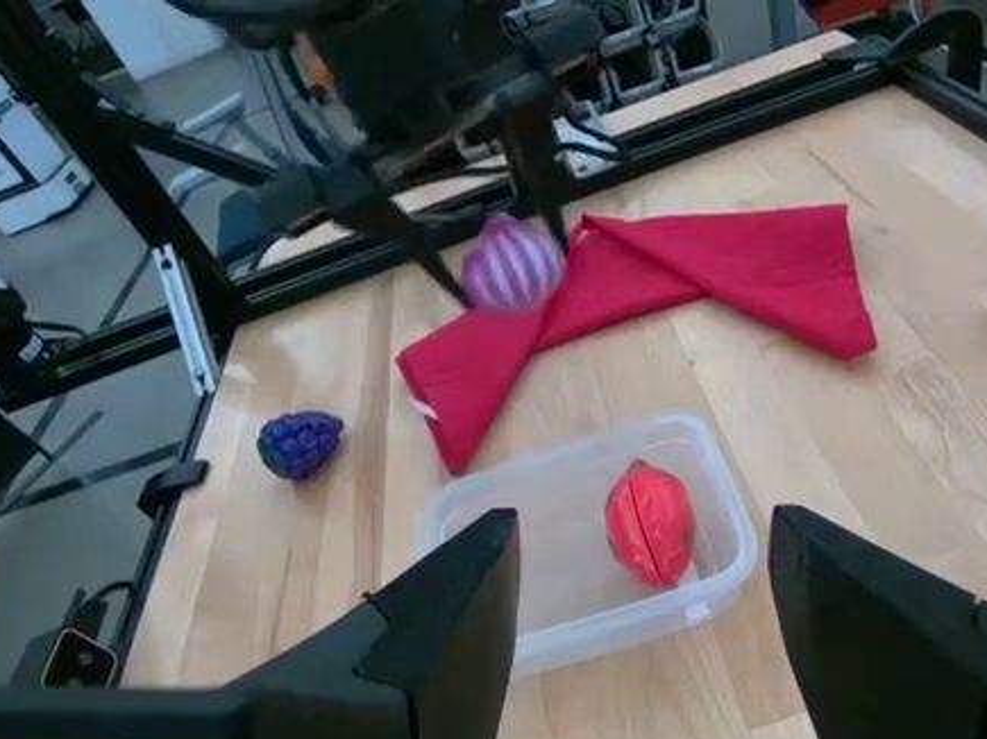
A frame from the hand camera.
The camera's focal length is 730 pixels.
If y coordinates were measured upward from the bottom edge of the photo, which of the purple-and-white striped ball or the red fruit seen at (647, 508) would have the smaller y? Format: JSON
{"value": "the red fruit"}

After mirroring the image left-to-right, which would appear higher, the purple-and-white striped ball or the red fruit seen at (647, 508)? Format: JSON
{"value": "the purple-and-white striped ball"}

